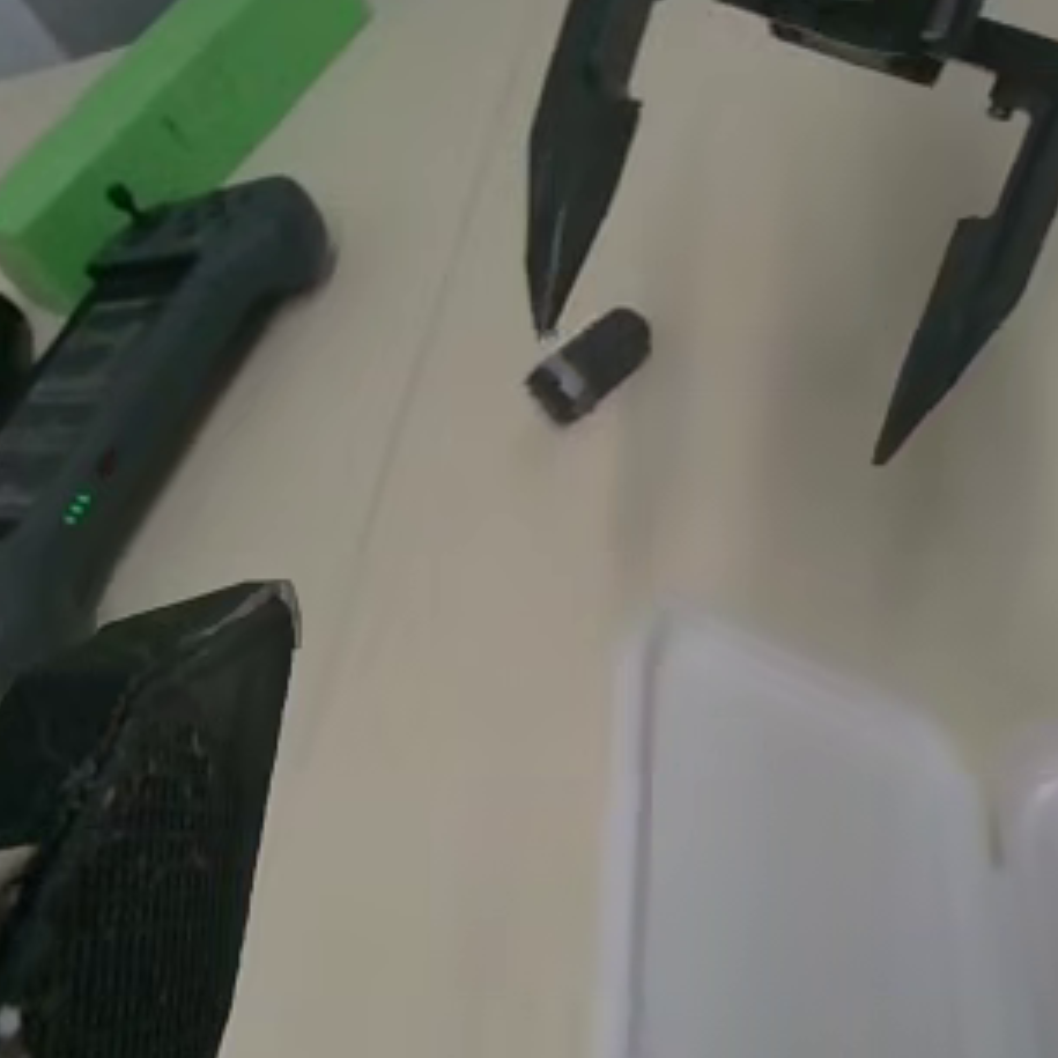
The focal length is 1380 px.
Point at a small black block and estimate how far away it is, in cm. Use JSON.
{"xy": [587, 369], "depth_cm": 40.9}
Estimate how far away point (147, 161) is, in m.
0.576
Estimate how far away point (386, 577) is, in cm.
41.1
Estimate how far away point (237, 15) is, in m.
0.602
